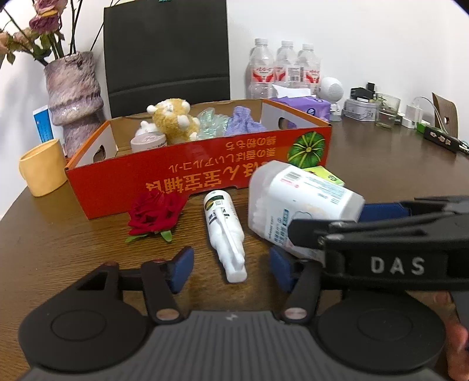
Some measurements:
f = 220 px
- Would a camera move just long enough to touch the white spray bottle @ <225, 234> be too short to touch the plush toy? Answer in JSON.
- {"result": "yes"}
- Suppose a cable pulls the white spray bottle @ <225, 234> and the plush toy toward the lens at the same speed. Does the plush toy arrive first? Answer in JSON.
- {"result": "no"}
